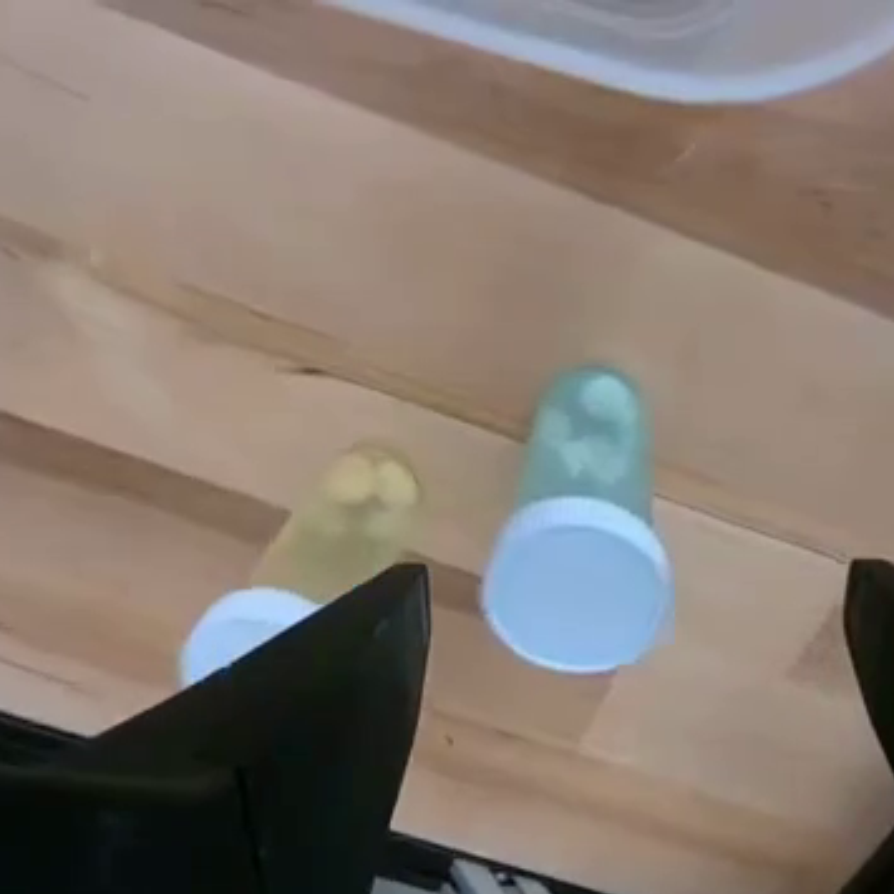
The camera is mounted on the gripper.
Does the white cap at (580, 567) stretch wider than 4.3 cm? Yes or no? No.
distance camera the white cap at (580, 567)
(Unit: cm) Around 11.1 cm.
